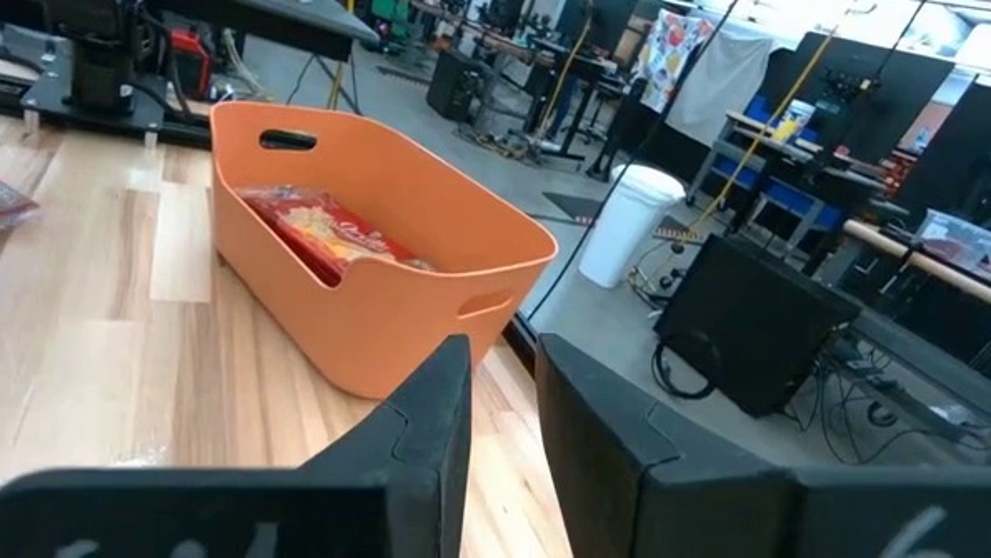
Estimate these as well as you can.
Operator: Hey, is the orange basket at <367, 325> within 10 cm of your fingertips right now? (yes/no)
Robot: no
